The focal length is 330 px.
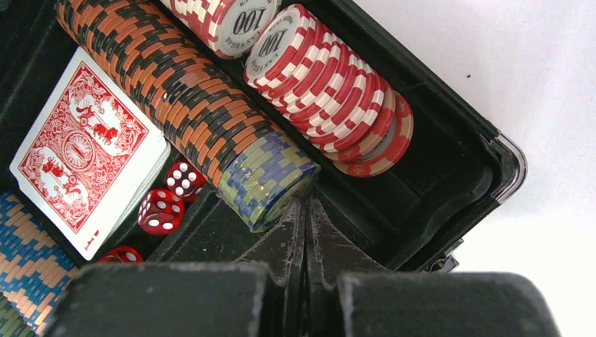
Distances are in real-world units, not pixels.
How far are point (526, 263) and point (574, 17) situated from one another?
0.107 meters

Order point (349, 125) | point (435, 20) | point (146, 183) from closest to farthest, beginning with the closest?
point (349, 125) < point (435, 20) < point (146, 183)

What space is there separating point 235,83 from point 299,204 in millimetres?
64

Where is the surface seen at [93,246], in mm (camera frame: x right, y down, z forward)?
(-112, 43, 184)

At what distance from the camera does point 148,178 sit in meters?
0.168

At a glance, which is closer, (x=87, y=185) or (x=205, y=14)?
(x=205, y=14)

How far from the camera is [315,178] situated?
13.9cm

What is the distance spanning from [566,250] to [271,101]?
5.70 inches

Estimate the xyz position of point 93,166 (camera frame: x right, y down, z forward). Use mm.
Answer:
(-106, -1, 174)

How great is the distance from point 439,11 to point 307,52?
67mm

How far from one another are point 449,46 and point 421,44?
0.039 ft

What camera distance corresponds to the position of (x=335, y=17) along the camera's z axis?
0.431 ft

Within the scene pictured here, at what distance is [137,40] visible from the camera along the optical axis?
139 mm

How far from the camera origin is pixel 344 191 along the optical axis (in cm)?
14.2

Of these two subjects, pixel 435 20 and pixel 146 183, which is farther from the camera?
pixel 146 183

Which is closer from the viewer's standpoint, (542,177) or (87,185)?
(542,177)

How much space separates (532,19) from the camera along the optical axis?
0.133 meters

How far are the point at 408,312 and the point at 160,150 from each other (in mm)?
153

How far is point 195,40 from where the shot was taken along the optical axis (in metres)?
0.156

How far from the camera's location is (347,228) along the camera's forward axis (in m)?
0.145

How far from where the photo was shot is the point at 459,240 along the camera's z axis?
12.2 centimetres

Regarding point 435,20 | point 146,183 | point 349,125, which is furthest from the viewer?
point 146,183

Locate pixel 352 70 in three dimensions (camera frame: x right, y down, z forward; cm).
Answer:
(2.1, -3.7, 12.4)
